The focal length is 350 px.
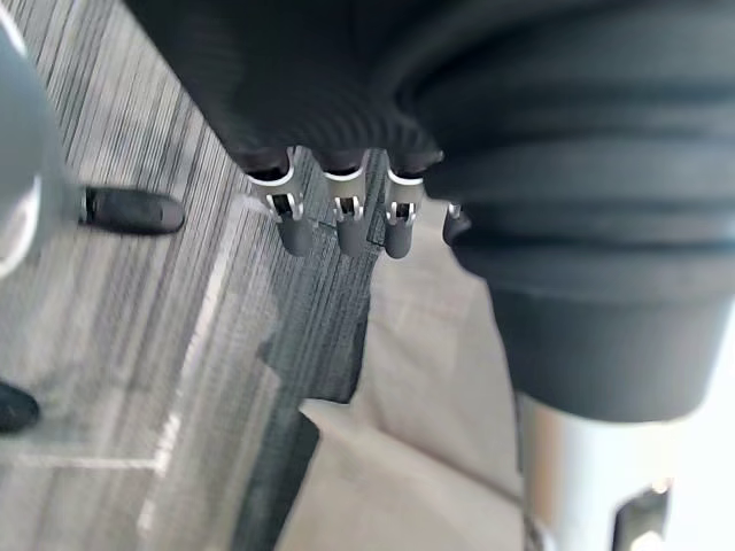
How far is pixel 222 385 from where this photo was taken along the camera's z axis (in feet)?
1.993

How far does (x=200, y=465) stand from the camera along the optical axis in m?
0.610

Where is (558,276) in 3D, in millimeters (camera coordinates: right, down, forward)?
(27, -1, 52)

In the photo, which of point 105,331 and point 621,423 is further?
point 105,331

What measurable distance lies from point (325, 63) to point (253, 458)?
0.729 m

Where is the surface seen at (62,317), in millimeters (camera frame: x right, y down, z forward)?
(-453, 46, 496)

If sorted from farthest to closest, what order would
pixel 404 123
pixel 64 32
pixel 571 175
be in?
1. pixel 64 32
2. pixel 404 123
3. pixel 571 175

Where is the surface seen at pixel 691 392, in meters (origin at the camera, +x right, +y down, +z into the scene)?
(0.048, 0.016, 0.053)

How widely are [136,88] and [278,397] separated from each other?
21.36 inches

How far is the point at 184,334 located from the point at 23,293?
0.207m

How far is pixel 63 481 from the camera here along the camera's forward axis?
1.705 ft

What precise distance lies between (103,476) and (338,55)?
0.730 metres

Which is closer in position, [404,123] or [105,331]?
[404,123]

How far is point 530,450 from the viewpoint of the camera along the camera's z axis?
0.217 ft

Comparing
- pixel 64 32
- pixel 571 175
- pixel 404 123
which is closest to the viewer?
pixel 571 175

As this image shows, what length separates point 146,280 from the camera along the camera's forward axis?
0.536 metres

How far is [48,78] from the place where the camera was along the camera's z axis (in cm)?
44.8

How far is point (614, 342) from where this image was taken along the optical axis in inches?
2.05

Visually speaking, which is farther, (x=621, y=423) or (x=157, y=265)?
(x=157, y=265)

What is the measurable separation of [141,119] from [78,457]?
517mm

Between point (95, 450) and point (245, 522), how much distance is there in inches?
11.75

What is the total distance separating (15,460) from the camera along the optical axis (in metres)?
0.489

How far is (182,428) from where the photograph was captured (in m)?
0.588
